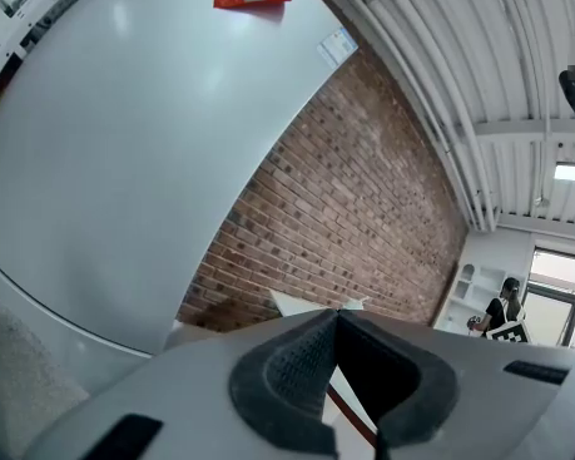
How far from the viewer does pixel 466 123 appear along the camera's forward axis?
967mm

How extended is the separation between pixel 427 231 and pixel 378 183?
997 millimetres

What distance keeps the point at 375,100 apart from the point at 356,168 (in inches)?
22.11

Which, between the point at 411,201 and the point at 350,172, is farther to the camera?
the point at 411,201

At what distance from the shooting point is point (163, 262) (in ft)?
1.012

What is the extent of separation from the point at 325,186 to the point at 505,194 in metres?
2.828

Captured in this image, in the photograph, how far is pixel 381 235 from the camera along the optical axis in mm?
1373

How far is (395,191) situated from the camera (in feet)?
4.419

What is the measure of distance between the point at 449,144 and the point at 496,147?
67.2 centimetres

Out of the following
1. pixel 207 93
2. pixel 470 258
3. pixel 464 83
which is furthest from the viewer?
pixel 470 258

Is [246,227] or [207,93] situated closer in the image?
[207,93]

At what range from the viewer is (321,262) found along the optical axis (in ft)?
3.928

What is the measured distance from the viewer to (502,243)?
173.8cm

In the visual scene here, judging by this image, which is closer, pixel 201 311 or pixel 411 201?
pixel 201 311

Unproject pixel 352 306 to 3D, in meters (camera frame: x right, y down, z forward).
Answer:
(0.294, 0.368, 0.827)

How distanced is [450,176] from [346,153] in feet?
5.479

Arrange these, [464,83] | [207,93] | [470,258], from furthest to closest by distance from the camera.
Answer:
1. [470,258]
2. [464,83]
3. [207,93]

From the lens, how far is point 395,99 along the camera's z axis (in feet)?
3.828

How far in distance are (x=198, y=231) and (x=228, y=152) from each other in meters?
0.141

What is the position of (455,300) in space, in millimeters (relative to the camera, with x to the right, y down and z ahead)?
(2322, 1077, 1956)

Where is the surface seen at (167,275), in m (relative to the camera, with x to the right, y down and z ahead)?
(-0.209, 0.078, 0.315)

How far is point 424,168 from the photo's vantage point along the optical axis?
1.464 meters

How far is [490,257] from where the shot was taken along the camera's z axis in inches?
72.90
